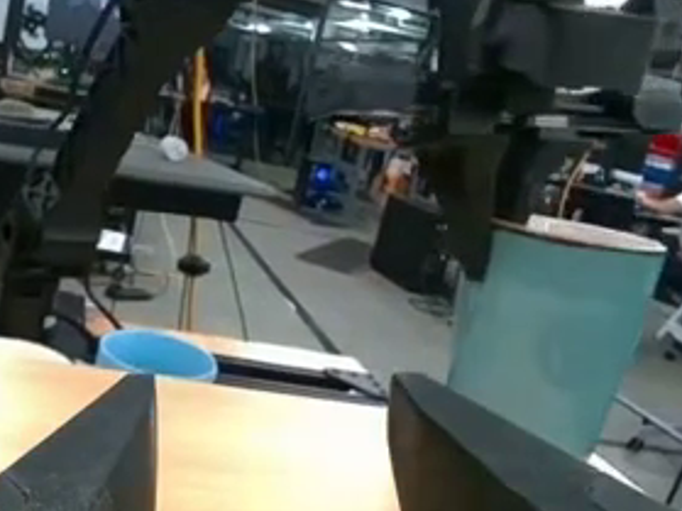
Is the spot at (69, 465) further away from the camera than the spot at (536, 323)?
No
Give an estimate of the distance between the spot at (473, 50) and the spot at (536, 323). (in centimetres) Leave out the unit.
13.3
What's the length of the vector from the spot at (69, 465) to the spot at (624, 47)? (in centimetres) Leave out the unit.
35.6
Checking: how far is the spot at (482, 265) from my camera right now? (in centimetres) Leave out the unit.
40.9
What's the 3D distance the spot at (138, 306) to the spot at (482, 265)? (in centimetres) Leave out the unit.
306.7
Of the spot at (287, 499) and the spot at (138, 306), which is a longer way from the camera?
spot at (138, 306)
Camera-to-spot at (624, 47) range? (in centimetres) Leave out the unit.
37.6
